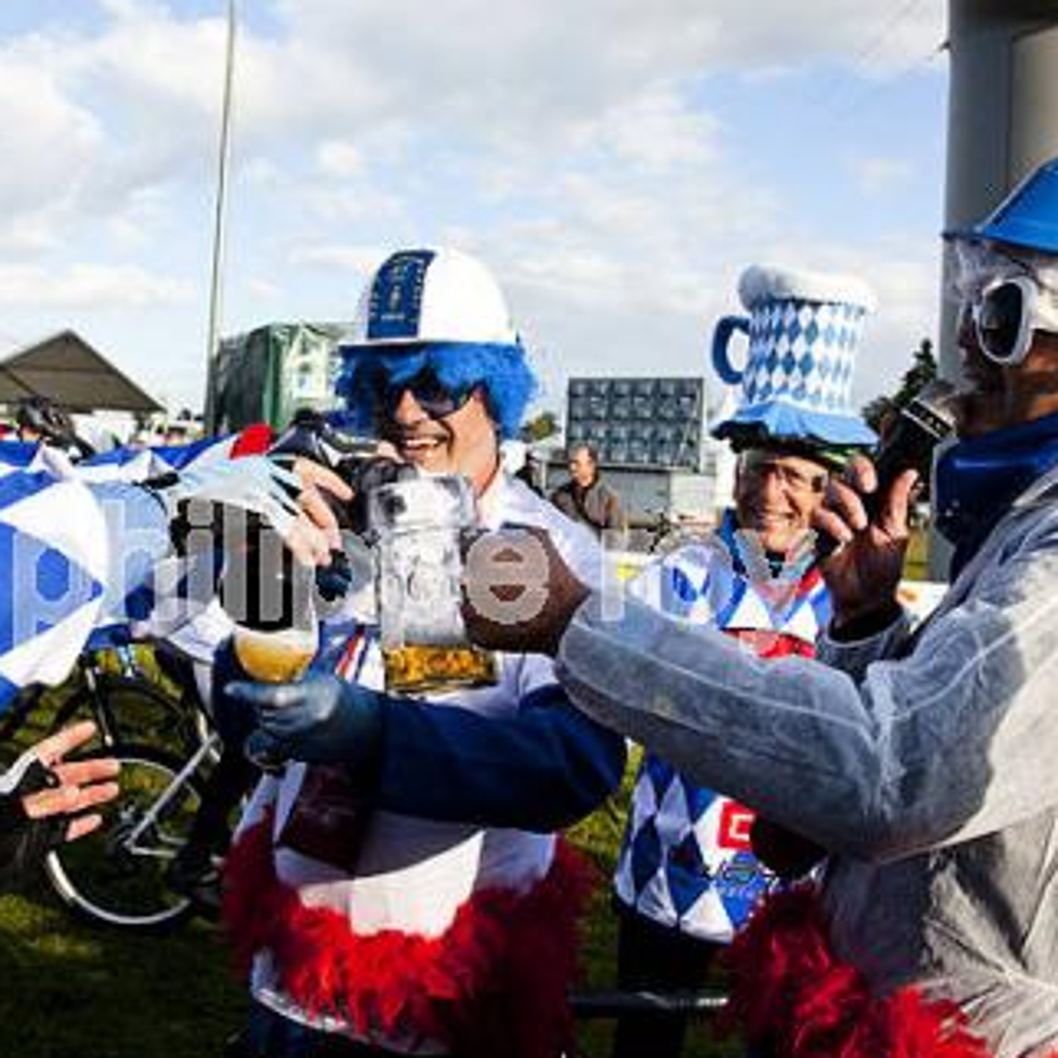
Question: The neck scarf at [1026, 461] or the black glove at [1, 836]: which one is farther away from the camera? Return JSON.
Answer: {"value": "black glove"}

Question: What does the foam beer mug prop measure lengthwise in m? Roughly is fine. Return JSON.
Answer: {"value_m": 0.2}

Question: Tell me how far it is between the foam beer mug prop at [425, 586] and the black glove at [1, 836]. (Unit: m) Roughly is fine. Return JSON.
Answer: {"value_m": 0.5}

